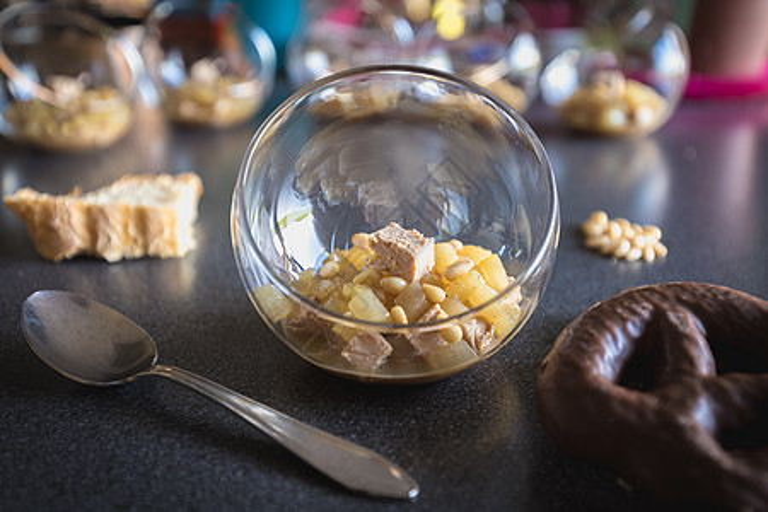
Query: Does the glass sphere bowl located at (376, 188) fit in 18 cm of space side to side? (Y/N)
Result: Y
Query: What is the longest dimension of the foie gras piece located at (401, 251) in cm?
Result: approx. 2.0 cm
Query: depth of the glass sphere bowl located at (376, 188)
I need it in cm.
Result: approx. 38.5 cm
